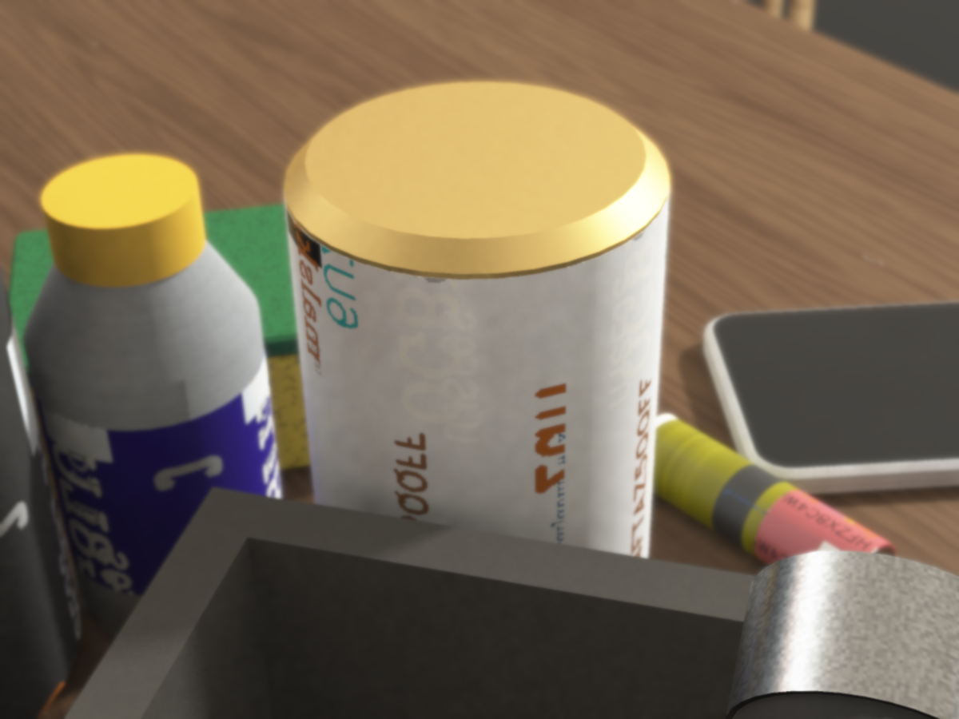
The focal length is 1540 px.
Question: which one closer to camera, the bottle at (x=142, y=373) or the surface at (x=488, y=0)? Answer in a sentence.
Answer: Measured from the camera, the closer of the bottle at (x=142, y=373) and the surface at (x=488, y=0) is the bottle at (x=142, y=373).

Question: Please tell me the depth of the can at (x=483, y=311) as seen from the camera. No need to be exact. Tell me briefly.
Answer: The depth at the can at (x=483, y=311) is 24 cm.

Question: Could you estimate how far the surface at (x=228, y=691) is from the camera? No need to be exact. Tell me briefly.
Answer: The depth at the surface at (x=228, y=691) is 25 cm.

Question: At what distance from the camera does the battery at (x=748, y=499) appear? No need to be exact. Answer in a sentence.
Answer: In camera coordinates, the battery at (x=748, y=499) has a depth of 35 cm.

